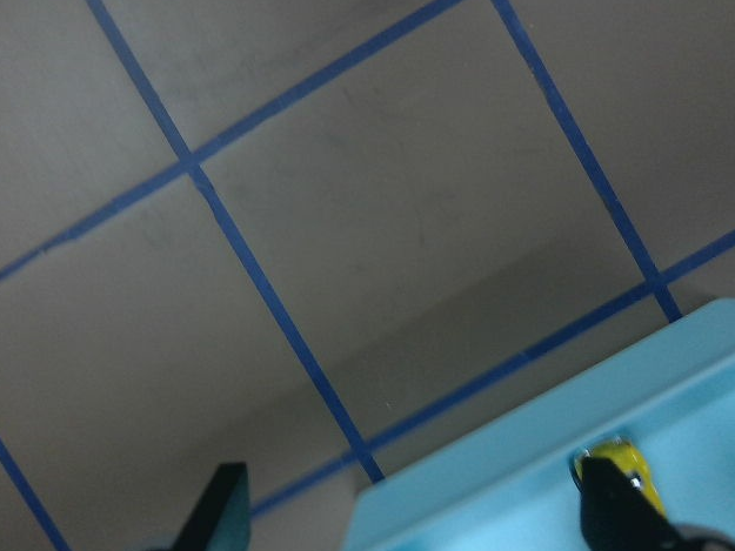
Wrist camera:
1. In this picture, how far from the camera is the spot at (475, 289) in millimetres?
Approx. 384 mm.
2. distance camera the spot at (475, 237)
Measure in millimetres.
Approx. 382 mm.
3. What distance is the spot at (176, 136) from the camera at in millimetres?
Approx. 388 mm.
